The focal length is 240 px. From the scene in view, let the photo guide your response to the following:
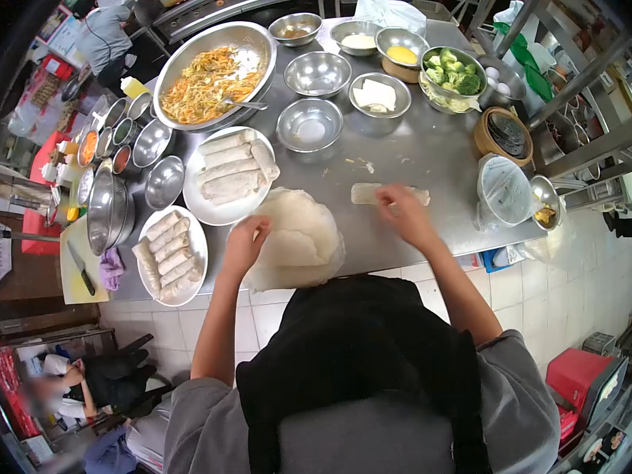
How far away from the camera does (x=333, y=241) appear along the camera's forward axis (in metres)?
0.525

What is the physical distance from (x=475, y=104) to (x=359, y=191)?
405 mm

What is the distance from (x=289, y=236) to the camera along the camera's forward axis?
54.2 centimetres

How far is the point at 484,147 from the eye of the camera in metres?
0.488

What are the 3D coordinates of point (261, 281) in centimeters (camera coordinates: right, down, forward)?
(-12.7, 10.2, 54.8)

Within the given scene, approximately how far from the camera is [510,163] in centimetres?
44.6

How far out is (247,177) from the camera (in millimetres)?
511

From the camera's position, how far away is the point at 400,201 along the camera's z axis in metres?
0.394

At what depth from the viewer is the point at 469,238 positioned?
1.639 ft

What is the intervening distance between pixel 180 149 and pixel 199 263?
36.6cm

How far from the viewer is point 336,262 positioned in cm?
53.0

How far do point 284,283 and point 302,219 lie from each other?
15.1cm

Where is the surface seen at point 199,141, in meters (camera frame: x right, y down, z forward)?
(-0.341, -0.280, 0.613)

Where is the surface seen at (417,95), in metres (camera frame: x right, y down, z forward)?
(0.302, -0.436, 0.603)

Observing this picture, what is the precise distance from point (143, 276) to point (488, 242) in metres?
0.908

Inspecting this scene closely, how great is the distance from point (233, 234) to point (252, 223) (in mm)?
43

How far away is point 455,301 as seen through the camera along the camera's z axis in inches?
13.29

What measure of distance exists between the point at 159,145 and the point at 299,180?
0.488m
